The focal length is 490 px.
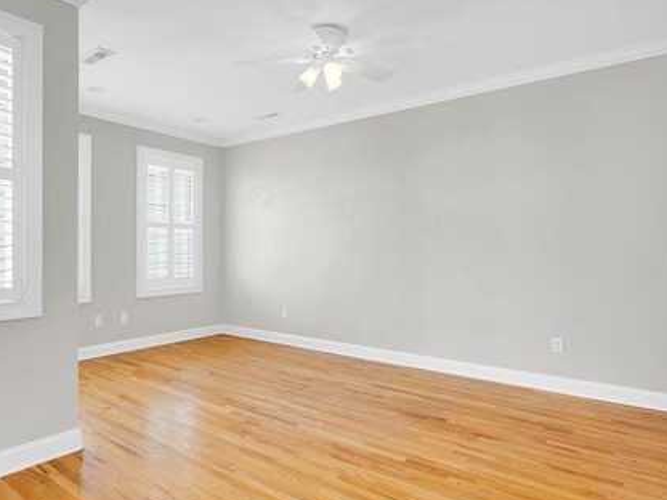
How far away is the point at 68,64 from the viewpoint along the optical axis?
263 centimetres

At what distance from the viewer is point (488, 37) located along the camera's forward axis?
3.66m

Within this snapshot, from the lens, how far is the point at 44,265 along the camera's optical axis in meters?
2.52

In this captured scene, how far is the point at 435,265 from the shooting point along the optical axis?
4954mm

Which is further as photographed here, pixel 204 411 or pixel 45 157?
pixel 204 411

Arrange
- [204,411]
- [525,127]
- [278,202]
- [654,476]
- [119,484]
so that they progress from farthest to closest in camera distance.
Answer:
[278,202]
[525,127]
[204,411]
[654,476]
[119,484]

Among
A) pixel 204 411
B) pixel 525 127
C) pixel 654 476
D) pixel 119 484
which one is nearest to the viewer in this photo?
pixel 119 484

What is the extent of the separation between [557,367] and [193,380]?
3104 millimetres

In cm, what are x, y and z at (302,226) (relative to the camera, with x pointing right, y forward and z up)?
(-40, 590, 28)

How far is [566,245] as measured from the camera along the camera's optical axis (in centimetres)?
432

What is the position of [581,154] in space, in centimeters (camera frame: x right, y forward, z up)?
(196, 426, 77)

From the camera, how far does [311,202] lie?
5.83 meters

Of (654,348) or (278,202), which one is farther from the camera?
(278,202)

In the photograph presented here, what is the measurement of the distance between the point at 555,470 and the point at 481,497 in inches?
23.7

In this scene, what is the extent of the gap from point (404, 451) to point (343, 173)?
10.9 feet

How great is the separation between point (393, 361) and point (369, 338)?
1.15ft

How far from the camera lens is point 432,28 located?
11.3 ft

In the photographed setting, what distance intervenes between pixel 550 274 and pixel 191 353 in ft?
12.0

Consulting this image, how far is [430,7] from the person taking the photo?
123 inches

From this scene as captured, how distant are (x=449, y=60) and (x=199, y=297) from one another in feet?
13.5

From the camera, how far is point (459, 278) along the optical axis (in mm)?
4812

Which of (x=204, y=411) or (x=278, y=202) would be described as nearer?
(x=204, y=411)

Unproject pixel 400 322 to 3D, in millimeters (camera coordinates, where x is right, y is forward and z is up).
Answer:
(652, 5154, -750)
